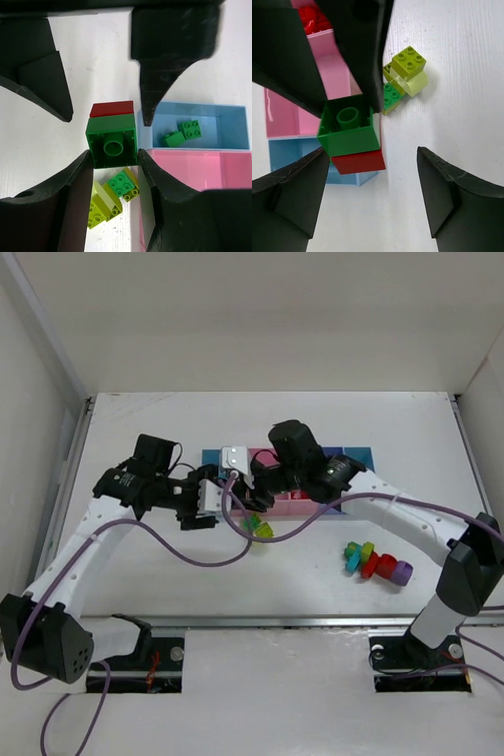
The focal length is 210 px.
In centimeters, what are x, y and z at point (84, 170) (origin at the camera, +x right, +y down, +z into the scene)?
(-2.2, 2.3, 10.8)

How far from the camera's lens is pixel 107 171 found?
350 mm

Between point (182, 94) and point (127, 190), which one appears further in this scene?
point (182, 94)

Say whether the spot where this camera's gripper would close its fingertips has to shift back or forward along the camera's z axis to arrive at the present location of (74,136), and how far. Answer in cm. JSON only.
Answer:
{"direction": "forward", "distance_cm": 20.1}

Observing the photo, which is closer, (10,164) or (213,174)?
(10,164)

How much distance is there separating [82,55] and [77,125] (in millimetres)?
131

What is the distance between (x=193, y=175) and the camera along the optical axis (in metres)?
0.373

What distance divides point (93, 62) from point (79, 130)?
13.1 cm

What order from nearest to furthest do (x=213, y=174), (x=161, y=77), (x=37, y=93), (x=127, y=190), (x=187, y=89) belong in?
1. (x=161, y=77)
2. (x=37, y=93)
3. (x=127, y=190)
4. (x=213, y=174)
5. (x=187, y=89)

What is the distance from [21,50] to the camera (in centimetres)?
11.5

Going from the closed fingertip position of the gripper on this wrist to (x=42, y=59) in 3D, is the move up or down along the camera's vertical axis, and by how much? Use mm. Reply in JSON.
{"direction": "up", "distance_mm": 63}

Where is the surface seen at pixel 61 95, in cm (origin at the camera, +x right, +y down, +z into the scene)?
(-4.9, -2.4, 15.9)

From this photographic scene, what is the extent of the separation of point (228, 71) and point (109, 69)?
0.249m

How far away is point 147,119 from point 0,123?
0.934ft

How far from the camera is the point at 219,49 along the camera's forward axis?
1.440 ft

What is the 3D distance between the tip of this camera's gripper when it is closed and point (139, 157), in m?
0.026

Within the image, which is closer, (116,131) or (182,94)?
(116,131)

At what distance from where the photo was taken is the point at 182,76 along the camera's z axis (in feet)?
1.348

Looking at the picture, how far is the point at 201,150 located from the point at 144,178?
23.6 centimetres

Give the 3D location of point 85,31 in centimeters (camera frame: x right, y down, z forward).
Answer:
(-7.6, -17.8, 39.0)

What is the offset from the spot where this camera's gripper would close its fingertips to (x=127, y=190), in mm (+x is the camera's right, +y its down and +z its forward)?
(10, 79, 169)

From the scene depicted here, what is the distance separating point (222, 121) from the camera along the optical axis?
0.391 m

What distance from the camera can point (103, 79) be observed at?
379mm

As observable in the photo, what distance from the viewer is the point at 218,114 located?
384 mm

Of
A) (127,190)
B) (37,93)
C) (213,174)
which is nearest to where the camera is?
(37,93)

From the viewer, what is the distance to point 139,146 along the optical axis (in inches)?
14.11

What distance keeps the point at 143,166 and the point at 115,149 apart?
40 mm
